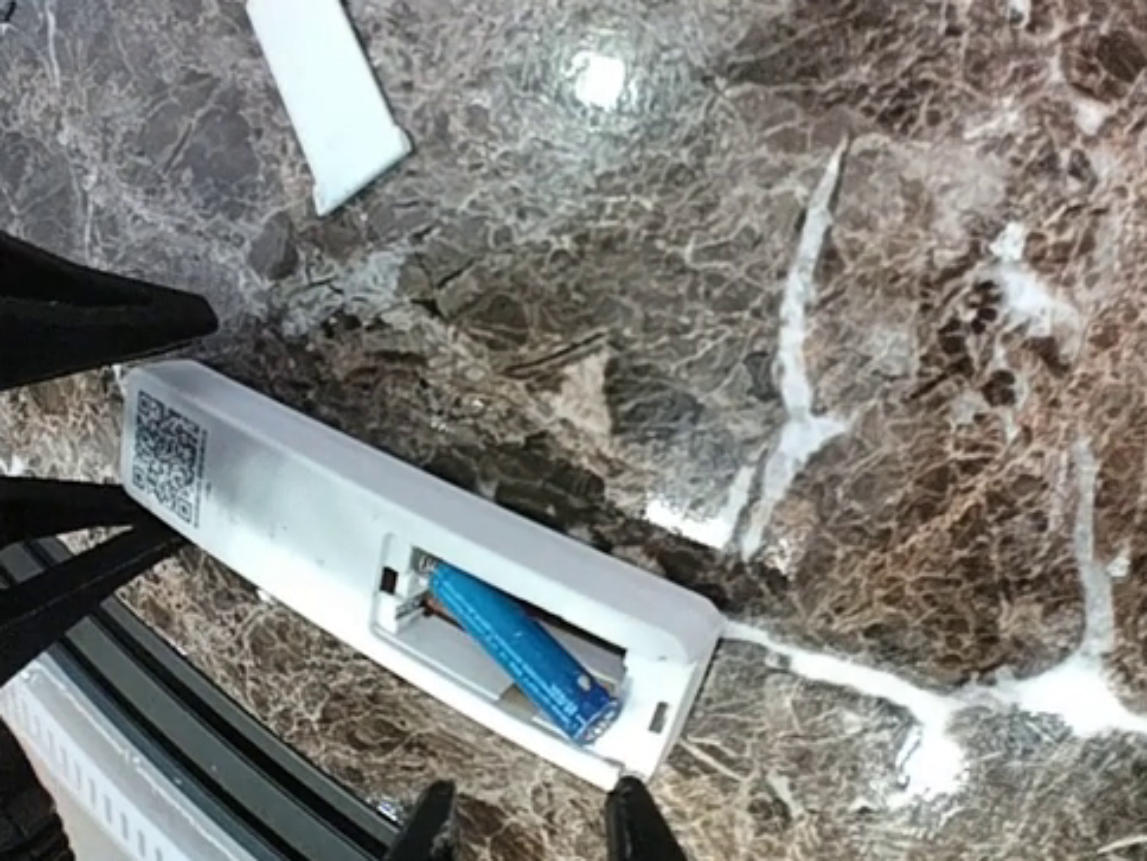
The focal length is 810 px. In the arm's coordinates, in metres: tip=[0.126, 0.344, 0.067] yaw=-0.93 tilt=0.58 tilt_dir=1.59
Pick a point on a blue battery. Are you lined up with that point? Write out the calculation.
Blue battery: pixel (555, 681)
Spot straight below the gripper: (644, 689)
Gap right in the image ≈ -0.014 m
Gap up in the image ≈ 0.000 m
Image right, in the arm's axes = (cos(yaw), sin(yaw)) = (cos(-0.93), sin(-0.93)) = (0.598, -0.802)
Image up, in the arm's axes = (-sin(yaw), cos(yaw)) = (0.802, 0.598)
Move = gap right · image right + gap up · image up = -0.014 · (0.598, -0.802) + 0.000 · (0.802, 0.598) = (-0.008, 0.011) m
New position = tip + move = (0.126, 0.344) + (-0.008, 0.011) = (0.118, 0.355) m
Distance to move = √((-0.008)² + 0.011²) = 0.014 m
Lined up (within 0.02 m)? 0.014 < 0.02, so yes
